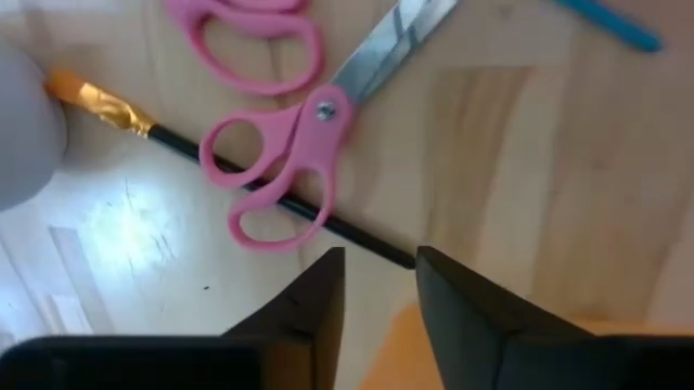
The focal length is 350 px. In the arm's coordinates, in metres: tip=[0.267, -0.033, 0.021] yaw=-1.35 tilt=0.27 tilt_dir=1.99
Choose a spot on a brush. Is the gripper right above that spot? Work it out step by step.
Brush: at (217, 168)
Going straight down, the gripper lands at: (399, 210)
Gap right in the picture ≈ -0.077 m
Gap up in the picture ≈ 0.014 m
Picture right, in the arm's axes = (cos(yaw), sin(yaw)) = (cos(-1.35), sin(-1.35)) = (0.219, -0.976)
Picture up, in the arm's axes = (-sin(yaw), cos(yaw)) = (0.976, 0.219)
Move = gap right × picture right + gap up × picture up = -0.077 × (0.219, -0.976) + 0.014 × (0.976, 0.219) = (-0.003, 0.078) m
New position = tip + move = (0.267, -0.033) + (-0.003, 0.078) = (0.264, 0.045) m
Distance to move = √((-0.003)² + 0.078²) = 0.078 m
Lined up (within 0.02 m)? 0.078 ≥ 0.02, so no
